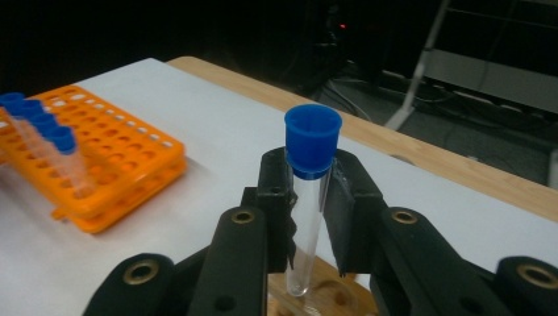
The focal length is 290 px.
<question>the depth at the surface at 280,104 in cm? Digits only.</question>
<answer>52.8</answer>
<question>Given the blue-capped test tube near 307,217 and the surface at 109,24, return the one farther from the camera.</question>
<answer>surface at 109,24</answer>
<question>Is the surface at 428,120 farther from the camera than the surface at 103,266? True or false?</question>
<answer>True.</answer>
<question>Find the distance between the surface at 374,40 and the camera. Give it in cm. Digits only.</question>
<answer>168.6</answer>
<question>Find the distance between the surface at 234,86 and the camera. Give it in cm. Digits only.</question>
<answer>57.6</answer>
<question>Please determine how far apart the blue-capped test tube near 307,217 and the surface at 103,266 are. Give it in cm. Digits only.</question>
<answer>25.3</answer>
